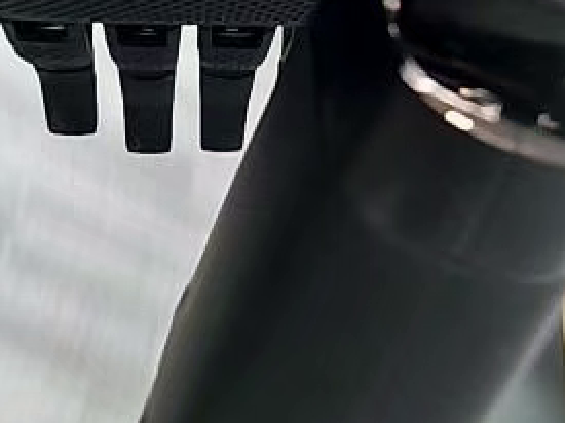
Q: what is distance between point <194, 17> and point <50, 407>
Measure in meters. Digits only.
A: 0.567
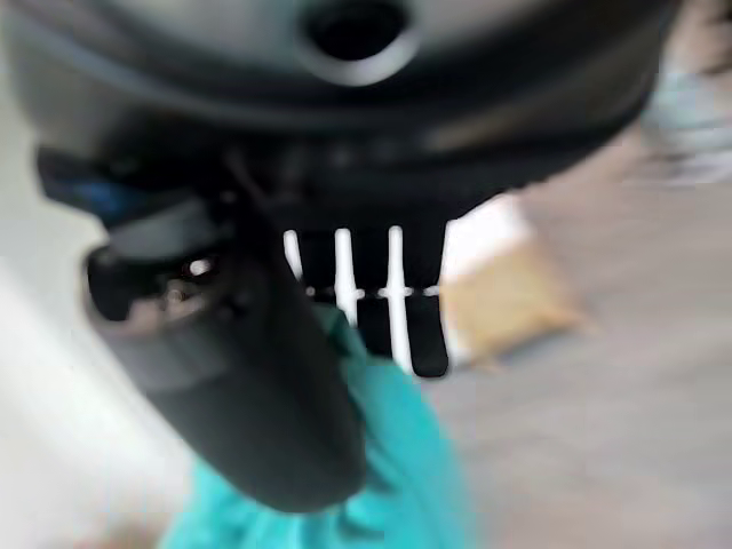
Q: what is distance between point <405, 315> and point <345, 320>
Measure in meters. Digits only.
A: 0.036
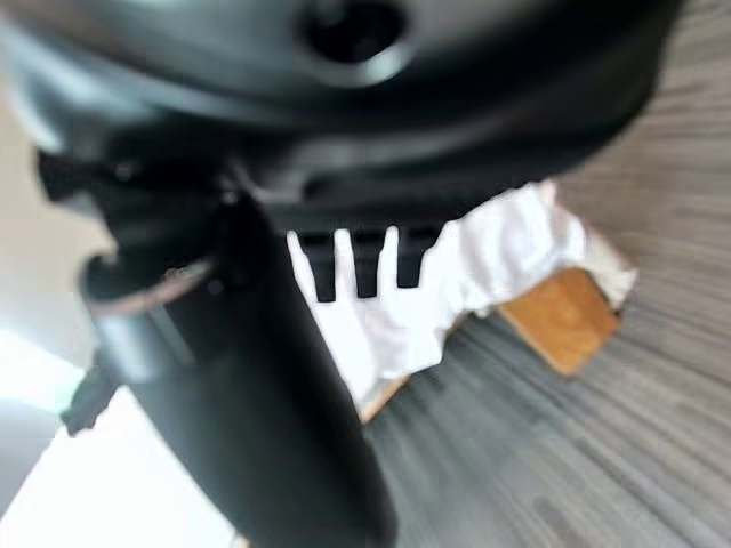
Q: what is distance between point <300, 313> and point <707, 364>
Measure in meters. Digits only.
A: 0.780
